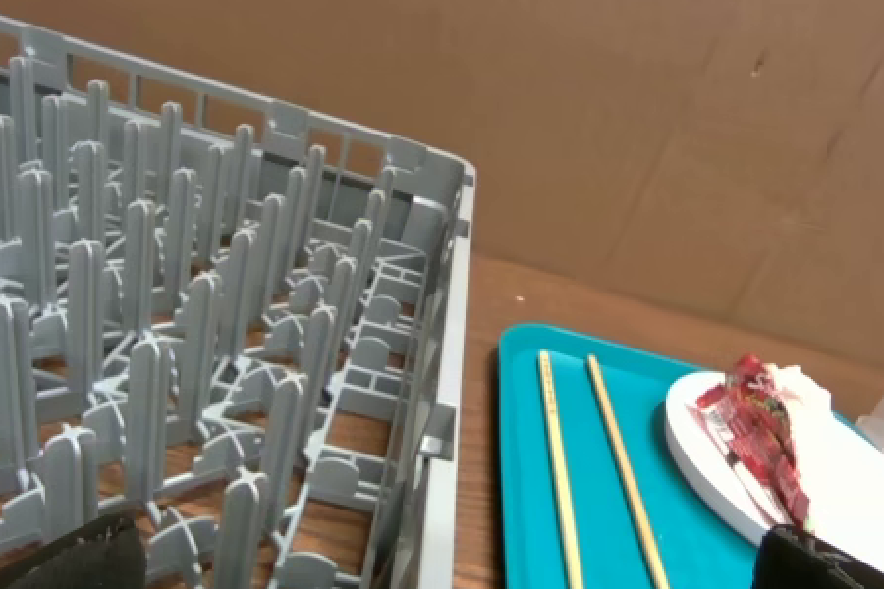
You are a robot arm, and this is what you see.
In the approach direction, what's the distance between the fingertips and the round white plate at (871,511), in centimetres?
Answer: Approx. 25.1cm.
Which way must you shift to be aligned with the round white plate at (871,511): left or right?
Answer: Right.
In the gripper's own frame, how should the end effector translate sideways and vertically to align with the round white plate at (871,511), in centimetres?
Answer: Right: 27.7cm, down: 22.2cm.
